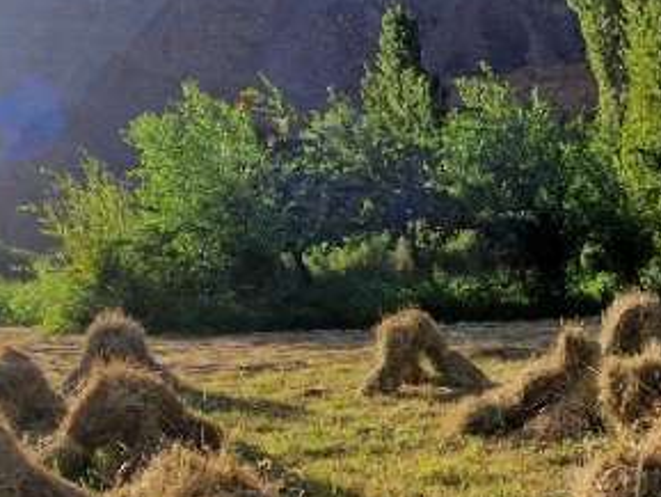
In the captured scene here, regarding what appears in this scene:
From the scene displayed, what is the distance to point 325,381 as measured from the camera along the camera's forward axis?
17.0 meters

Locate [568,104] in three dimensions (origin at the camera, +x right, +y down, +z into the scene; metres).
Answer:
(16.44, -10.05, 74.32)

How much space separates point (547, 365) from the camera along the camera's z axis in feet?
38.6

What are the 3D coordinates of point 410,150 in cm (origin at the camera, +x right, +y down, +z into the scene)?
(216, -257, 2886)

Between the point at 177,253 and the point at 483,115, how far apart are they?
829 centimetres

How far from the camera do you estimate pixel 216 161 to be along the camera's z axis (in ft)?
93.1

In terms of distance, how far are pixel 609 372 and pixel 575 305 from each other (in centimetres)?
1552

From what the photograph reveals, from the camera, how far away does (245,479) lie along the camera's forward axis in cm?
606

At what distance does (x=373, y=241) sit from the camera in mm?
29774

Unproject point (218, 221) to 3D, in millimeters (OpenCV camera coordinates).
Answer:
(-2523, -681, 28047)

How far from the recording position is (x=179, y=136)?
2927 cm

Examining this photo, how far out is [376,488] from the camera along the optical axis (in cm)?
956

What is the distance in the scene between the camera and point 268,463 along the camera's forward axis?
11.1 m

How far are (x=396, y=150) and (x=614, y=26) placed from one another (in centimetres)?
2024

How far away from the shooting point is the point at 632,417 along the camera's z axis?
983 centimetres

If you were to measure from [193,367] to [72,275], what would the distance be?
1084cm

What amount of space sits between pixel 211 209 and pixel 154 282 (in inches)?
91.3
